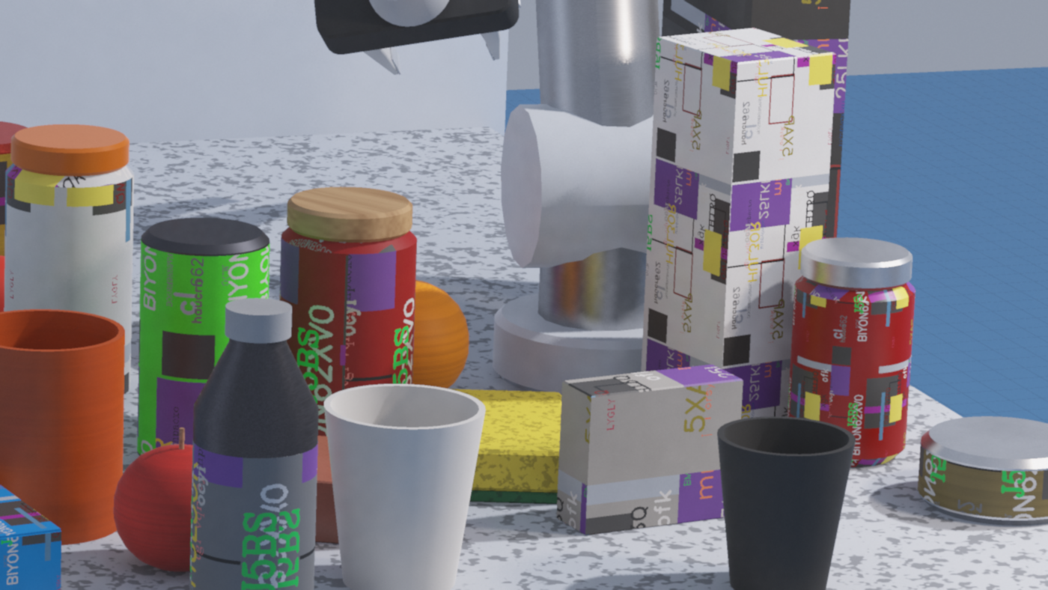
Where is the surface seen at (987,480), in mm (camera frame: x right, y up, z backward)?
(234, -93, -2260)

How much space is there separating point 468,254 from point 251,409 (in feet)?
2.512

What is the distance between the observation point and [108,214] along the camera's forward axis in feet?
7.796

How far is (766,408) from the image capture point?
94.23 inches

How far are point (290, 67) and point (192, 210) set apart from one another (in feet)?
0.773

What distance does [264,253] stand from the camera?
7.502 ft

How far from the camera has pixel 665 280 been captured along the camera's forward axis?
2.404 metres

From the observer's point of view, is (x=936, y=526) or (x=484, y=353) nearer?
(x=936, y=526)

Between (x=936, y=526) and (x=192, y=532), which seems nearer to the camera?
(x=192, y=532)

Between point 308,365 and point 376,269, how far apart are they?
6.3cm

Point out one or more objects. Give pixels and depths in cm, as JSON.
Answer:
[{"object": "jar", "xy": [70, 224], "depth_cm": 236.9}, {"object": "mug", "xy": [63, 417], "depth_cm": 216.1}]

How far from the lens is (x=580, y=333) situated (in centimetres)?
246.3

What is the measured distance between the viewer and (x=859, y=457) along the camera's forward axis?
235.0 cm

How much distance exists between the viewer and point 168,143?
3031mm

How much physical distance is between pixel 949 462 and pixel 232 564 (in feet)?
1.399

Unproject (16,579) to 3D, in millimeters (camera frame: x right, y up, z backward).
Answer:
(-236, -132, -2081)

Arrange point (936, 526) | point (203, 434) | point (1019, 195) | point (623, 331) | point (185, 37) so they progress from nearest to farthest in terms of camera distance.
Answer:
1. point (203, 434)
2. point (936, 526)
3. point (623, 331)
4. point (185, 37)
5. point (1019, 195)

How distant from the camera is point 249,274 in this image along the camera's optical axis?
89.68 inches
